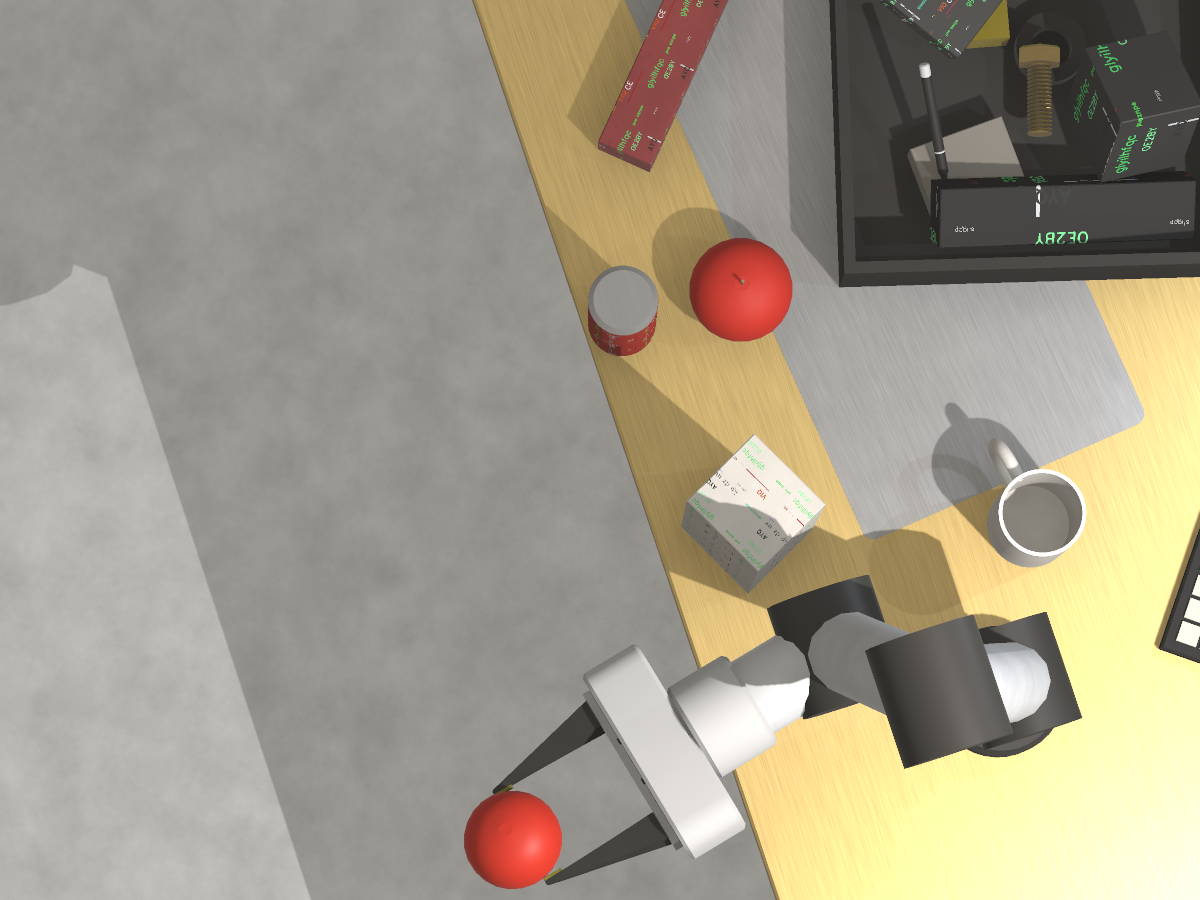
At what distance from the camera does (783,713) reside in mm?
3309

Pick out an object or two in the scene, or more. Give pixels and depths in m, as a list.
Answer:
- pen (934, 120): 3.620 m
- box (1061, 209): 3.620 m

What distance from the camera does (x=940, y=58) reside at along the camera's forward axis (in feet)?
12.113

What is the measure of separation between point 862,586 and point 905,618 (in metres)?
0.342

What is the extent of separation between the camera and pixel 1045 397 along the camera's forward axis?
366.7 cm

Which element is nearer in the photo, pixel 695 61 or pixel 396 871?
pixel 695 61

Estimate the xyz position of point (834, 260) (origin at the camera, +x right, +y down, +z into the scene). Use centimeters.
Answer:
(18.3, -14.8, 367.8)

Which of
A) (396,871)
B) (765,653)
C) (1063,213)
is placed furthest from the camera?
(396,871)

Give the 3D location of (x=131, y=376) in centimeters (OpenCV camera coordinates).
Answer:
(-45.7, -7.2, 458.7)

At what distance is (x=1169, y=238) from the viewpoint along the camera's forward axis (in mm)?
3639

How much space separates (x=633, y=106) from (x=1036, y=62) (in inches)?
12.36

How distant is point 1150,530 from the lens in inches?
143.97

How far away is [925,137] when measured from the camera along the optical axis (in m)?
3.685

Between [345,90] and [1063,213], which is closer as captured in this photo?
[1063,213]

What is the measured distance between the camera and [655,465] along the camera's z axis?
3661 mm

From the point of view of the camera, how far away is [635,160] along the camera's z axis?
12.006 feet

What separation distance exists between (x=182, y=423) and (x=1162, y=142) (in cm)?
130.5

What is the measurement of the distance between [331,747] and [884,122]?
1129mm
